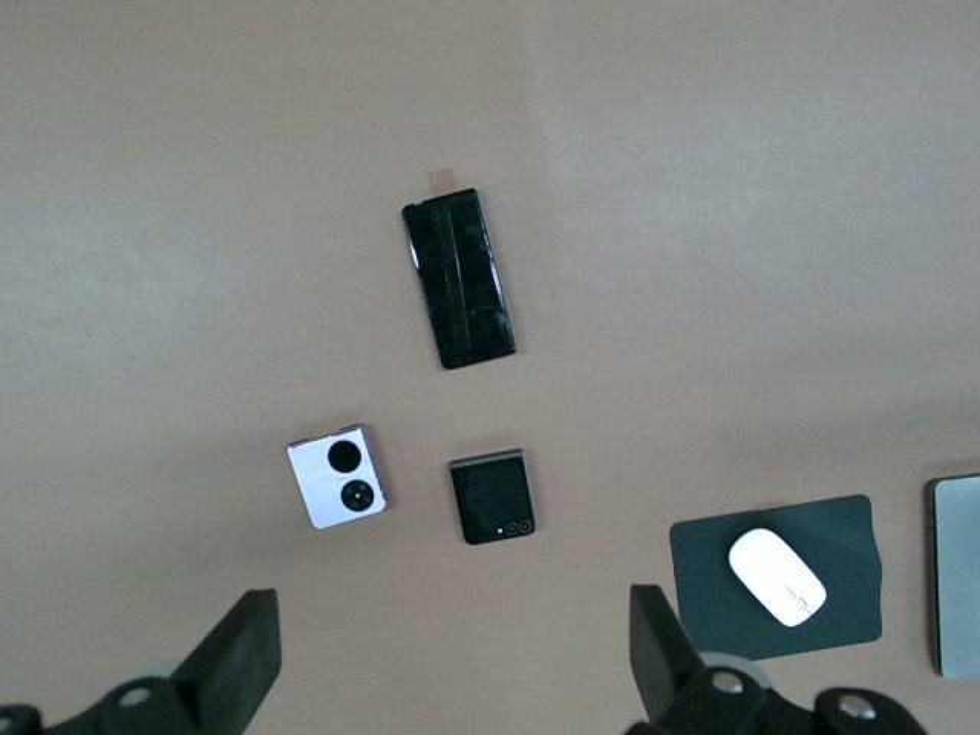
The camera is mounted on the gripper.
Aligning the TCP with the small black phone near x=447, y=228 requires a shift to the left.
